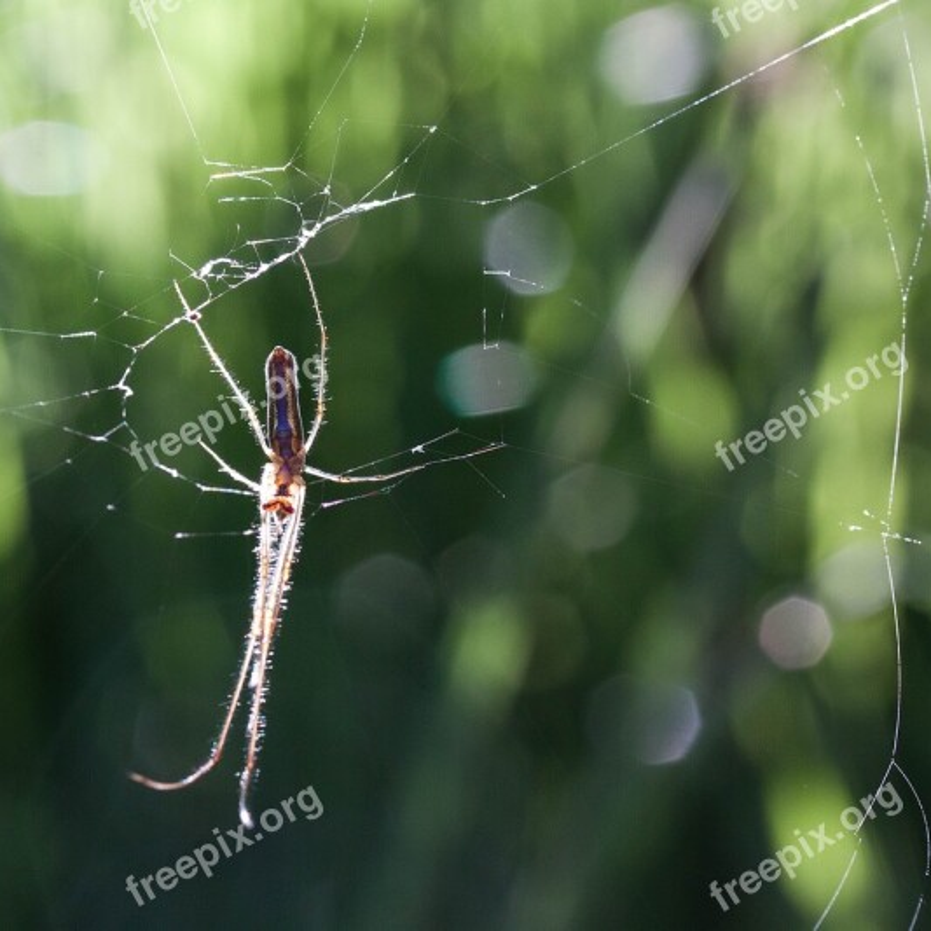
1. Find the distance between the spider at pixel column 271, row 524 and the surface at column 324, row 238. Use inches.
0.8 inches or so.
2. Determine whether the spider is positioned at a distance of less than 2 inches from the camera. Write 1 for yes and 0 for no.
0
3. Could you tell me how far apart the surface at column 811, row 130 and the surface at column 79, row 680 really are? Use inches.
Around 2.2 inches.
4. please estimate depth for the surface at column 79, row 680
Use inches.
Its depth is about 4.1 inches.
5. distance camera the surface at column 324, row 238
Use inches.
Depth: 4.2 inches.
6. Tell me how far into the scene the surface at column 811, row 130 sits, measured from the camera. Use inches.
It's roughly 4.1 inches from the lens.
